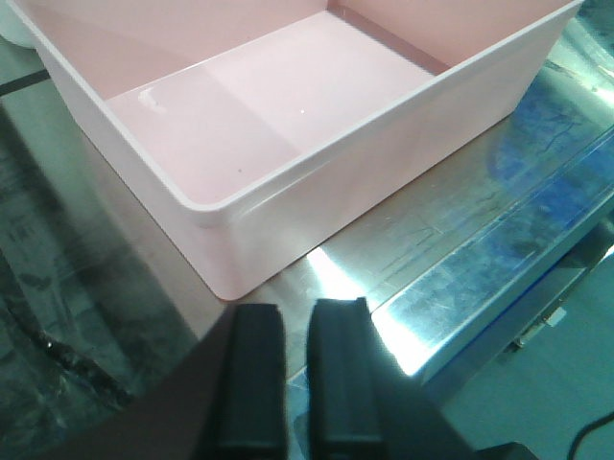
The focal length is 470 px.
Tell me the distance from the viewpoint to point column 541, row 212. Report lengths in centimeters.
32.2
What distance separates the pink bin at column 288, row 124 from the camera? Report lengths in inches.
14.8
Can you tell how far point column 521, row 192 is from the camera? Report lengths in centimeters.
33.4
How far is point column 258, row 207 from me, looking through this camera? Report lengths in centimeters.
21.8
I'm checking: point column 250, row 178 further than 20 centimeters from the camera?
yes
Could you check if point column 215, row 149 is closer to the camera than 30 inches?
yes
